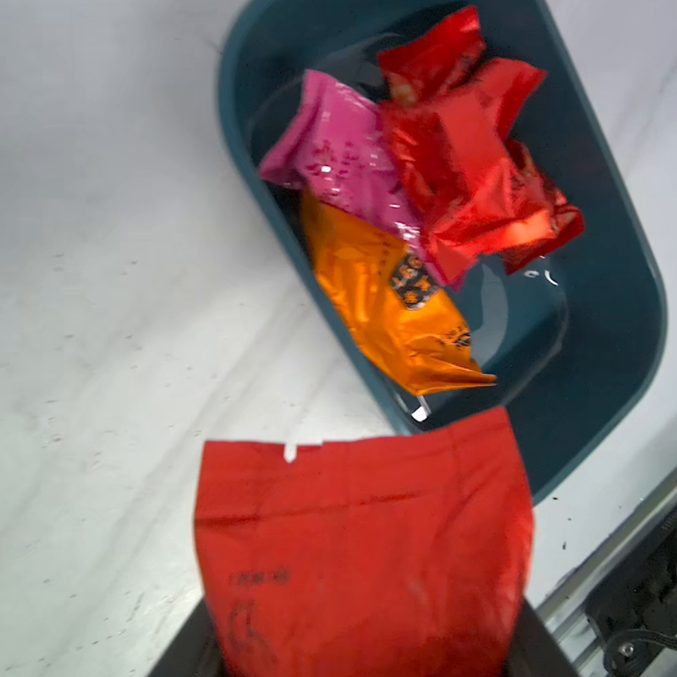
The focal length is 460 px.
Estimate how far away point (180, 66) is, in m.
0.216
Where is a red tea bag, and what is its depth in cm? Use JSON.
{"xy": [365, 548], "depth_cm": 6.4}
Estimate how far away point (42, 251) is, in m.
0.202
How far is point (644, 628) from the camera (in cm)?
33.4
